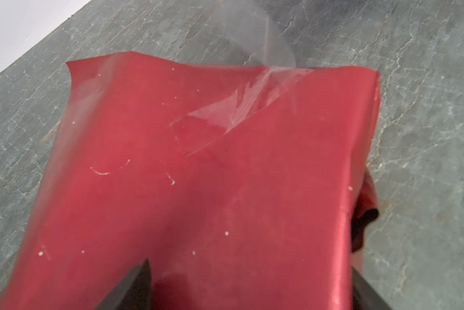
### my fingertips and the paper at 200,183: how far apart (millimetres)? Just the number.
36

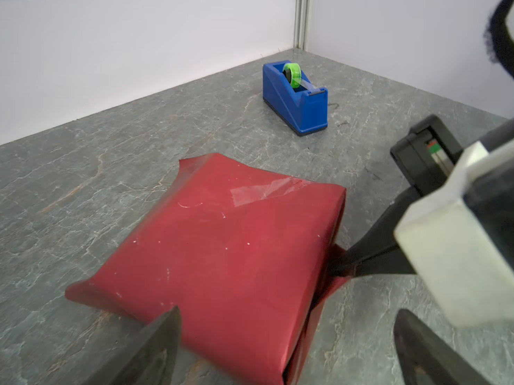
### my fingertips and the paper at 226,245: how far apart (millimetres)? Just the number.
81

